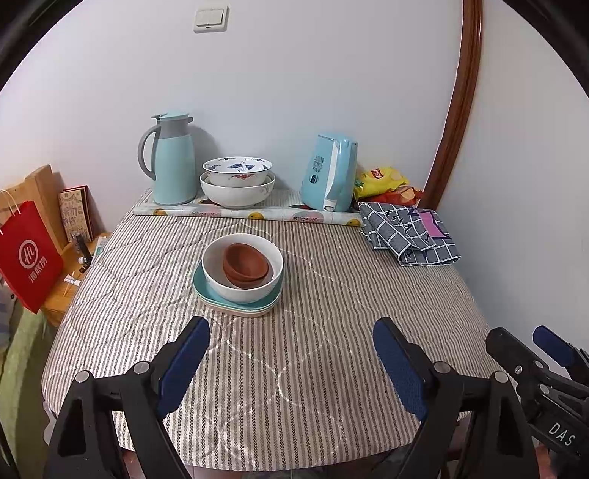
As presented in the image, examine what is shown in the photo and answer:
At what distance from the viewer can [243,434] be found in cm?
20.2

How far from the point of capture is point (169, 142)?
1.565ft

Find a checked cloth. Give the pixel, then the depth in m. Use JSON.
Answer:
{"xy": [409, 232], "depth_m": 0.556}

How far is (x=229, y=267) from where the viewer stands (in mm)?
324

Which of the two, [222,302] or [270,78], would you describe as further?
[270,78]

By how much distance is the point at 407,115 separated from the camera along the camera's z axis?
62.1 centimetres

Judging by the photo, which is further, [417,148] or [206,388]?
[417,148]

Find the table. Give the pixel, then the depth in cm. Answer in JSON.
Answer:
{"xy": [296, 372], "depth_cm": 28.3}

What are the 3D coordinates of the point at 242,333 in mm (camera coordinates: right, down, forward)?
(-78, 139, 320)

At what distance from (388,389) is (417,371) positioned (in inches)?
11.06

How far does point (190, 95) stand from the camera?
0.521 m

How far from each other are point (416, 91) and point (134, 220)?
0.918m

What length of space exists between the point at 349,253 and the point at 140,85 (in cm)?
75.8

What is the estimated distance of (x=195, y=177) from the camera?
1.932 ft

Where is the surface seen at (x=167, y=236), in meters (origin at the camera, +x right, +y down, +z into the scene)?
(-0.284, -0.010, 0.467)

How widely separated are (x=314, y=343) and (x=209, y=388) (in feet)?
0.549

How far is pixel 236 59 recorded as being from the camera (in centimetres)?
48.4

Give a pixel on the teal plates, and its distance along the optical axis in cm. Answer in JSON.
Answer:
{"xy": [233, 306], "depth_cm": 31.5}

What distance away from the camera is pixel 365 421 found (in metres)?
0.230

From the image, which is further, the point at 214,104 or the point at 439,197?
the point at 439,197

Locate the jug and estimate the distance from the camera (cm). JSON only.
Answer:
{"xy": [170, 160], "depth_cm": 49.9}

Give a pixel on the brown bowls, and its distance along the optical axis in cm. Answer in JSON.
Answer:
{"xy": [245, 265], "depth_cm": 36.9}

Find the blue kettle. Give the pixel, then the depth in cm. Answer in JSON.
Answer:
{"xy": [330, 173], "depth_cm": 55.6}
